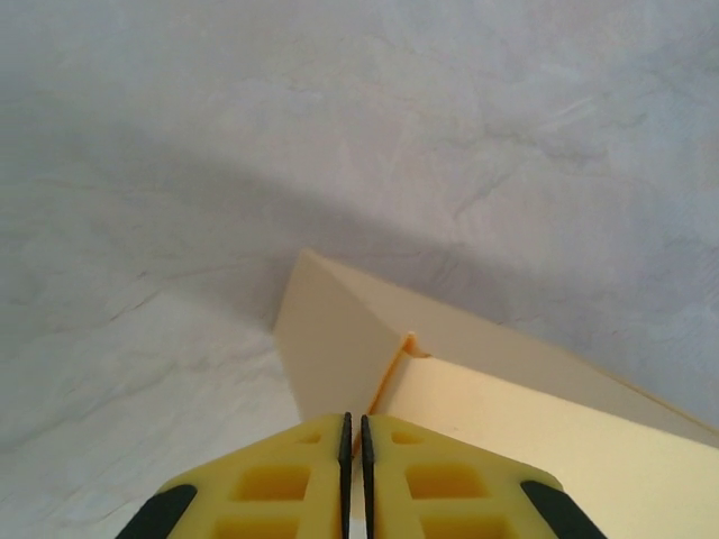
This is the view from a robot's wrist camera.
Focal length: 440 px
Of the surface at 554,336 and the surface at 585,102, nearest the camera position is the surface at 554,336.
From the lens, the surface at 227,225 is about 7.2 inches away.
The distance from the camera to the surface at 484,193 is 10.8 inches.
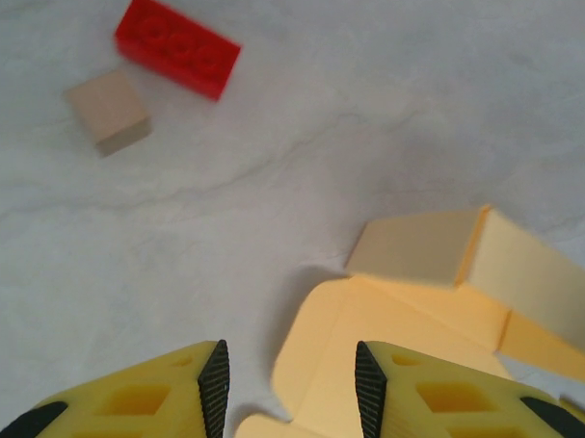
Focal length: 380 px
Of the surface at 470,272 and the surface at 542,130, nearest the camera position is the surface at 470,272.
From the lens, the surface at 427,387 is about 2.7 inches away.
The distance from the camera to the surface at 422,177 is 11.4 inches.
